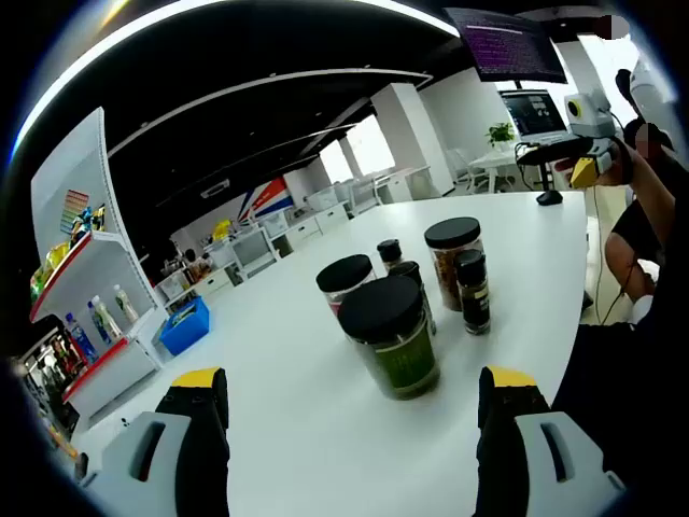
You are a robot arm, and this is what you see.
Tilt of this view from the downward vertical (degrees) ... 72
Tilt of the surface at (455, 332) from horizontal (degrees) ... 0
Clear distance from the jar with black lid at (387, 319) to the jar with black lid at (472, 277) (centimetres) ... 5.4
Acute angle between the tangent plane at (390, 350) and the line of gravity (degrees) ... 1
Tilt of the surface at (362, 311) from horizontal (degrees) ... 1
